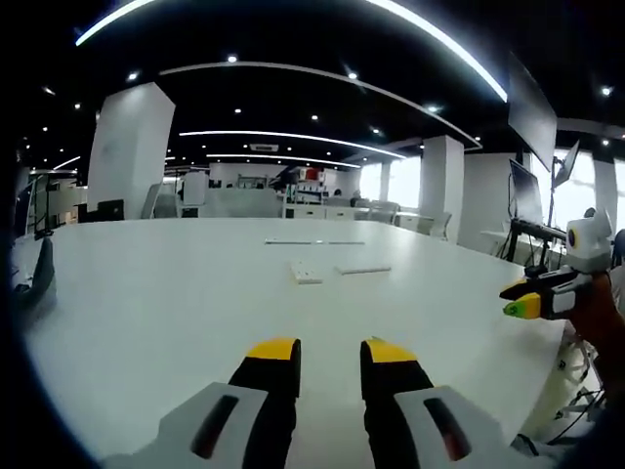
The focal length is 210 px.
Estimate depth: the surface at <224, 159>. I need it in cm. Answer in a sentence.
Relative to the camera, the surface at <224, 159> sits at a depth of 535 centimetres.
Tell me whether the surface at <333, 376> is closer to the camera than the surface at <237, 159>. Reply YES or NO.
YES
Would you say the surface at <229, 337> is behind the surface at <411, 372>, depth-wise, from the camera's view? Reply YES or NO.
YES
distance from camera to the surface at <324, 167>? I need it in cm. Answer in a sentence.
The distance from the camera to the surface at <324, 167> is 572 centimetres.
